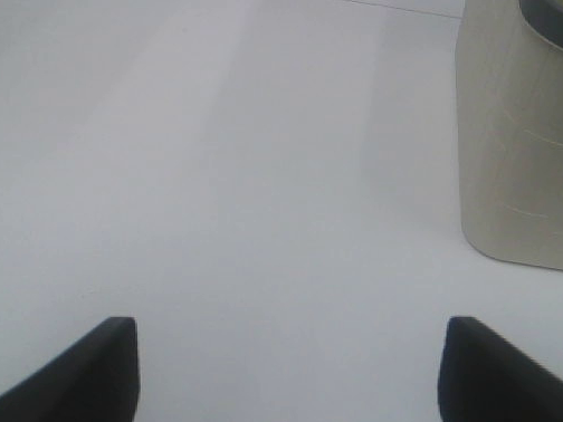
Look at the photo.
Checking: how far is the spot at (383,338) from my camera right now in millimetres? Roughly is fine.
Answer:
390 mm
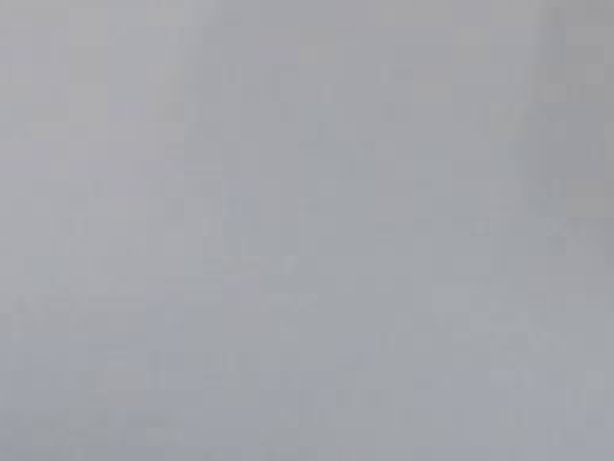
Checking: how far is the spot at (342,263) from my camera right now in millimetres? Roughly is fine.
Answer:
461 mm
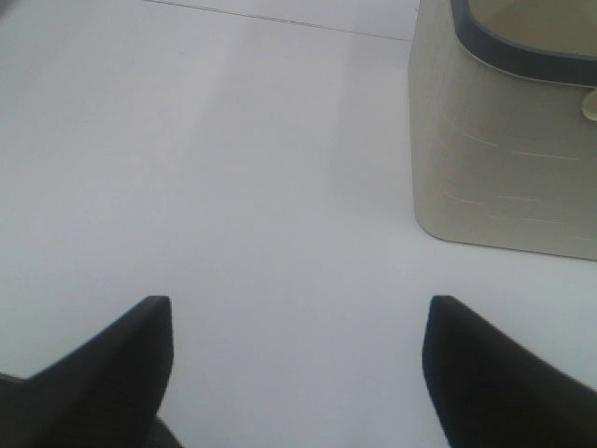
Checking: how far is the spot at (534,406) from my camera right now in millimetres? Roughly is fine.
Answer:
72 mm
